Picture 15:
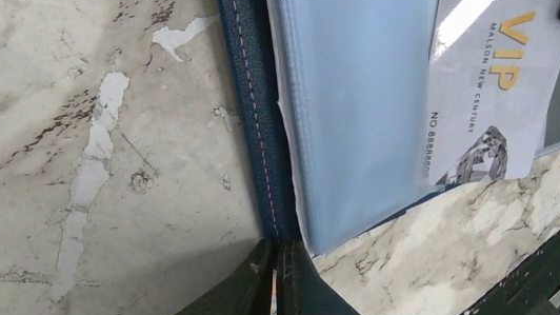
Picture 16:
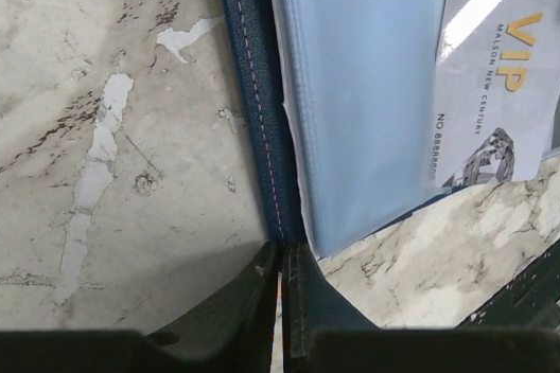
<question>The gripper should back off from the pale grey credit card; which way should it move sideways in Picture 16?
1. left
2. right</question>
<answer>1</answer>
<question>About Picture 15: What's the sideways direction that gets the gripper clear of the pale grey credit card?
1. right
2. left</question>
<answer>2</answer>
